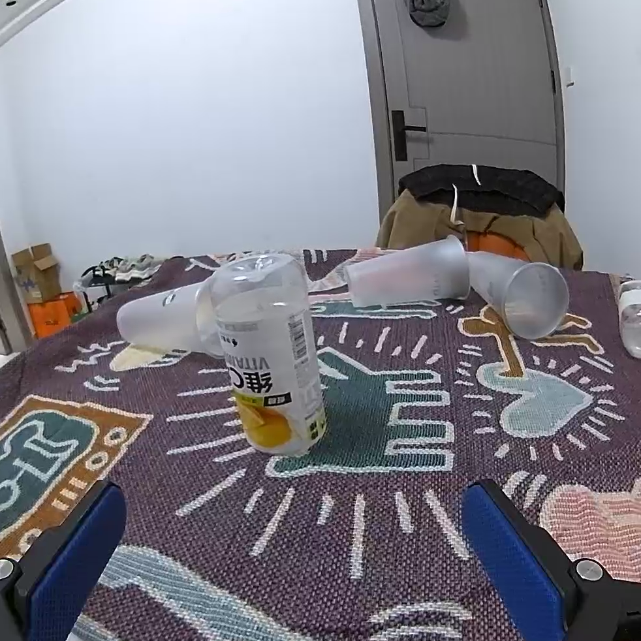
The breadth of the inverted vitamin drink bottle is about 6 cm.
In the real world, the longest dimension of the inverted vitamin drink bottle is about 14 cm.
The distance from the patterned cloth @ column 417, row 442 to the inverted vitamin drink bottle @ column 277, row 357 is 12 cm.
Looking through the camera, the patterned cloth is about 28 cm away.
Relative to the camera, the inverted vitamin drink bottle sits at a depth of 25 cm.
